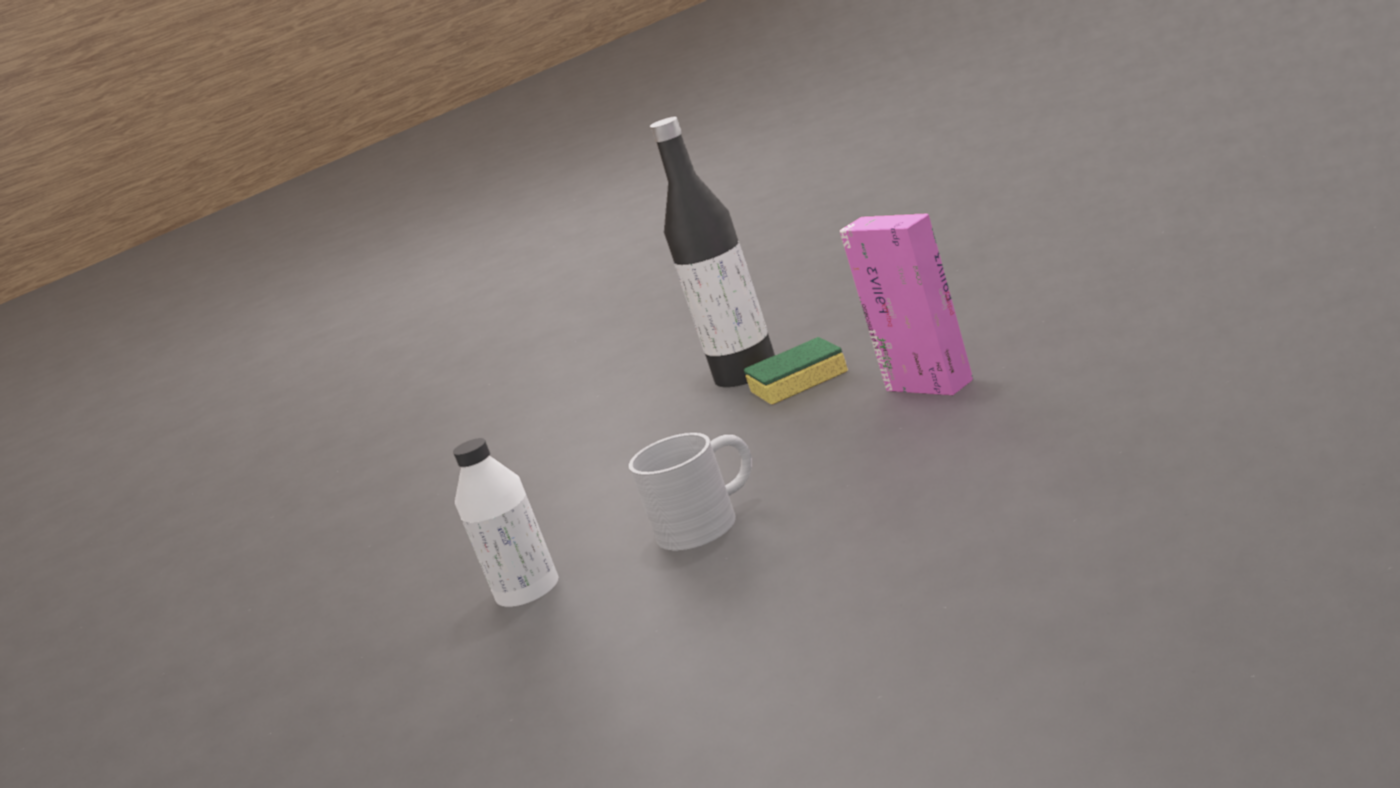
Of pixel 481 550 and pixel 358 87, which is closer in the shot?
pixel 481 550

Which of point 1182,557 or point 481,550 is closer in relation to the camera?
point 1182,557

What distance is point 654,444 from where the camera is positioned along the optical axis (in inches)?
52.56

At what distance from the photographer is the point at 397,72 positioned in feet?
16.02

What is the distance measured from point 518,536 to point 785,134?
1.72m

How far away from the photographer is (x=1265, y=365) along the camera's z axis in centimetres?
127.0

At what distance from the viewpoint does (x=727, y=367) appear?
64.19 inches

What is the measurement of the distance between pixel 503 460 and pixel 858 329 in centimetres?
43.4

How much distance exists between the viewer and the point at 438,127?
4.69 metres

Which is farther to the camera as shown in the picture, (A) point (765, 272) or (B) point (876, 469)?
(A) point (765, 272)

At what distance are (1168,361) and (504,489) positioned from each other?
61.6cm

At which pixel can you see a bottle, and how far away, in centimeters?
[502, 527], 127.4 centimeters

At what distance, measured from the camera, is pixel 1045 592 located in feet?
3.44

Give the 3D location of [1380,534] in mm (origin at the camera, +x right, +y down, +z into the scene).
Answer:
(459, 95, 984)

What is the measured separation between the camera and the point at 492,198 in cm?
320.8

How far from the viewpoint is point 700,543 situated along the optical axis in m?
1.29

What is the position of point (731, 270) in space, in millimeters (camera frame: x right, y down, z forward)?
(34, -135, 1595)

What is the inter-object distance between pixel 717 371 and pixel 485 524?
0.45 m
